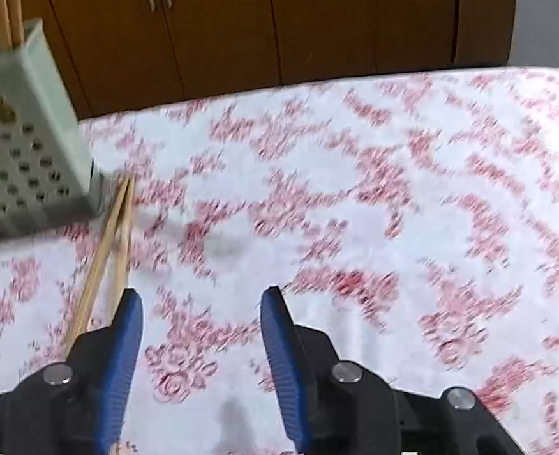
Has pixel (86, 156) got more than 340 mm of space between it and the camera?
No
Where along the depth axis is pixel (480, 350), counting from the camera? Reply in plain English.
186 mm, roughly.
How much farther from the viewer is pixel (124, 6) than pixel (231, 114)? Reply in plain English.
My estimate is 728 mm.
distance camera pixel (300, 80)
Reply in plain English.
I'd say 1440 mm.
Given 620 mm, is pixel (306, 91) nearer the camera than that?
Yes
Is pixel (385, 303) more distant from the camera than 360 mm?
No
